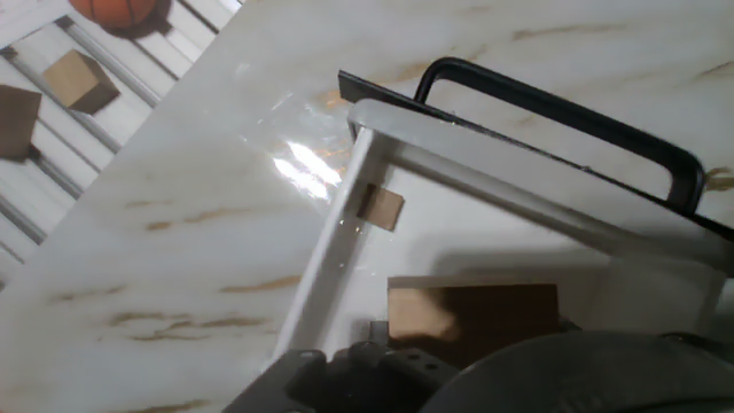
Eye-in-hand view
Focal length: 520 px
Question: Is the block at (77, 79) small enough across to fit a 80 millimetres opening? Reply YES or NO.
Answer: YES

